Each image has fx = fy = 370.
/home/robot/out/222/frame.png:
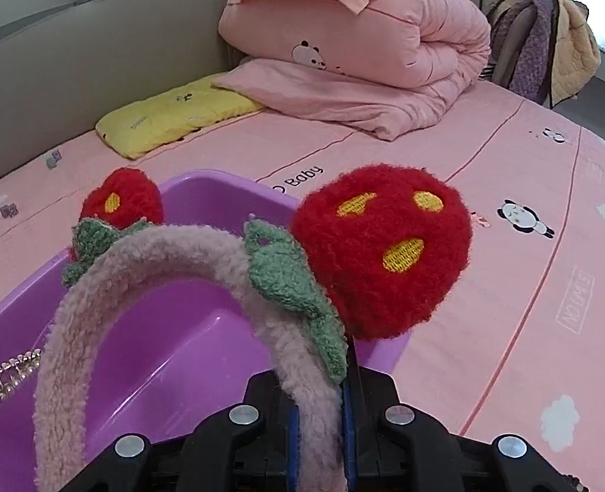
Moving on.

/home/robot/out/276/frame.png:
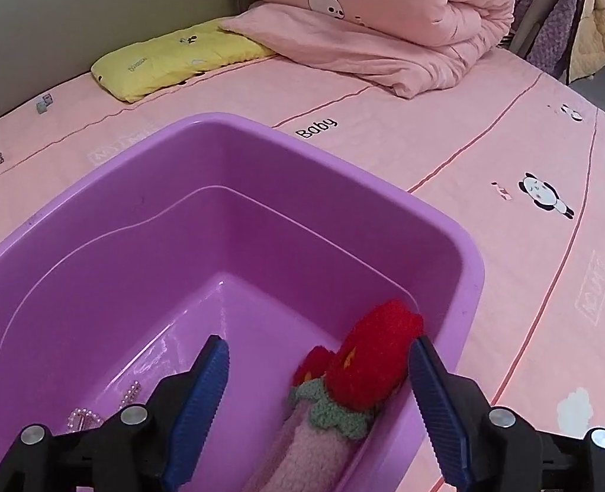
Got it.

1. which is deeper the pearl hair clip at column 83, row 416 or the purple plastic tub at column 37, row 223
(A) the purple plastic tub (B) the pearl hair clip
B
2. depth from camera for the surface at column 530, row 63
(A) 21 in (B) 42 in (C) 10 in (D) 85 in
B
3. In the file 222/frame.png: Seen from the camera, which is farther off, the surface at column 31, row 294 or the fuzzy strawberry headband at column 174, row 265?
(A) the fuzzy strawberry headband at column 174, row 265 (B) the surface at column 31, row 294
B
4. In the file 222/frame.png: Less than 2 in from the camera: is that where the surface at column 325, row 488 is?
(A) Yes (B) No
B
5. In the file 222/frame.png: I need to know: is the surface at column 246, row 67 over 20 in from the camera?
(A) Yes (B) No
A
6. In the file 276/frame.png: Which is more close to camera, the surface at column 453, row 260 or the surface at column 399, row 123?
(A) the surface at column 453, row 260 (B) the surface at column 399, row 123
A
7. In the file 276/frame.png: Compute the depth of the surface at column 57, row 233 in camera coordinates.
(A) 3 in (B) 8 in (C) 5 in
B
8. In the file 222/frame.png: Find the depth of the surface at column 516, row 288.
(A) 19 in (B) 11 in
A
